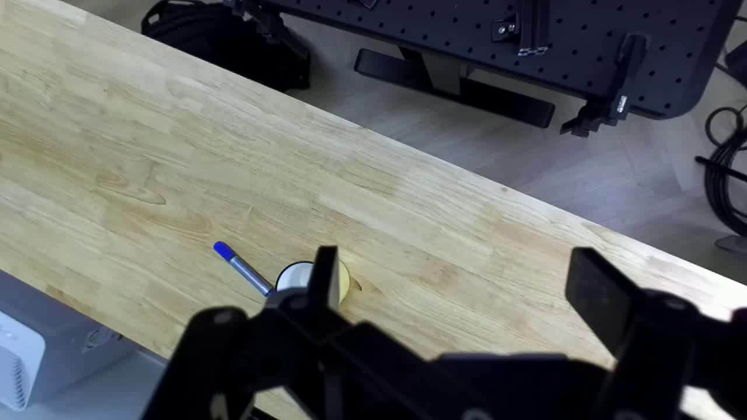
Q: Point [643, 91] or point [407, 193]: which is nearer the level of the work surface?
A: Point [407, 193].
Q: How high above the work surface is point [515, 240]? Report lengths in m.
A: 0.000 m.
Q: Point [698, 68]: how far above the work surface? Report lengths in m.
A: 0.079 m.
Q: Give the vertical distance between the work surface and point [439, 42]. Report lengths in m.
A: 0.081 m.
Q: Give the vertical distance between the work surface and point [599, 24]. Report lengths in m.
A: 0.077 m.
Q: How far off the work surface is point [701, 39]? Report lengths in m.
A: 0.078 m.
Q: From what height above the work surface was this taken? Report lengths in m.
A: 0.656 m.
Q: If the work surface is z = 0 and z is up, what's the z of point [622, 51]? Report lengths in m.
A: 0.084 m.
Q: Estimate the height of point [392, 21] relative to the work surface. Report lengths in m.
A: 0.081 m.
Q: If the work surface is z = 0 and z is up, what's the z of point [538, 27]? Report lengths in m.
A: 0.097 m.
